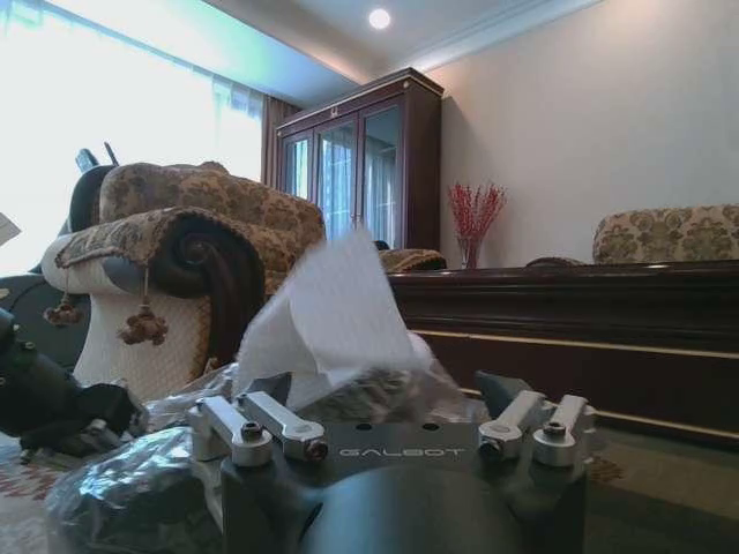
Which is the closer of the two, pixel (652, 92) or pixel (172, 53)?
That's pixel (652, 92).

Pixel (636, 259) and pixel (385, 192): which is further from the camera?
Pixel (385, 192) is the more distant one.

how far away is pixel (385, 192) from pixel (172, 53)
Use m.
Estimated: 1.99 metres.

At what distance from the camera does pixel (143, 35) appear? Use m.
Estimated at 3.23 metres.

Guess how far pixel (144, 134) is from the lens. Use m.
Its depth is about 3.43 metres.

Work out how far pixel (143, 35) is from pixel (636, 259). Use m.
They're about 3.51 metres apart.

